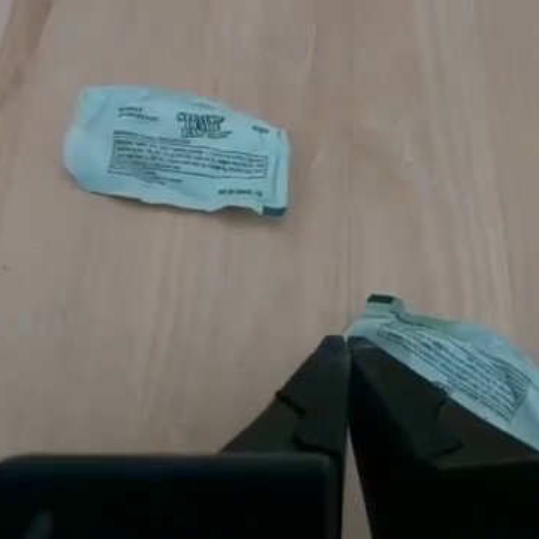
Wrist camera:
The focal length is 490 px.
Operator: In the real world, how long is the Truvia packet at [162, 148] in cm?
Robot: 5.9 cm
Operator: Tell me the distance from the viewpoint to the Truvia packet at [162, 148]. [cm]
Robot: 13.2 cm
